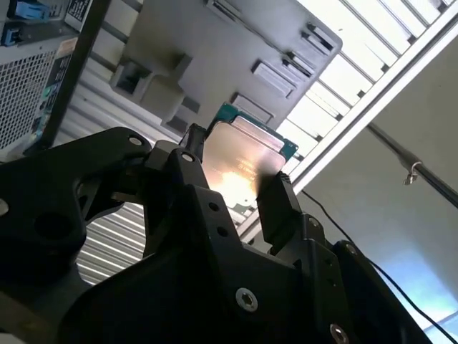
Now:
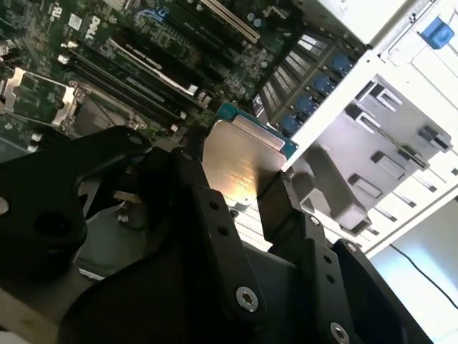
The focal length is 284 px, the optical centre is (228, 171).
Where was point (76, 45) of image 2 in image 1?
out of view
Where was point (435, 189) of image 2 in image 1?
[341, 117]
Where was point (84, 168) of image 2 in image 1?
on the gripper
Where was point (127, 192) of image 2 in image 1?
on the gripper
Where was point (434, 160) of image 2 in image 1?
[330, 76]
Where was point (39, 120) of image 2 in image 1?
out of view
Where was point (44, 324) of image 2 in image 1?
on the gripper
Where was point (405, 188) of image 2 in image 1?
[303, 115]
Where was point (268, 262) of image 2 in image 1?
on the gripper
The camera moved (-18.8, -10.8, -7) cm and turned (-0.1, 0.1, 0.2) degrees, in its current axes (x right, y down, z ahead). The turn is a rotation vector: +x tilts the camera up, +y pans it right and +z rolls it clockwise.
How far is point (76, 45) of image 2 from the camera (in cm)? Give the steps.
In image 1: out of view, so can't triangulate
Depth by eye ≈ 30.3 cm
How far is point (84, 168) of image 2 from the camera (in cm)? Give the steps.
In image 1: it moves with the camera, so can't triangulate
Depth by eye ≈ 8.1 cm
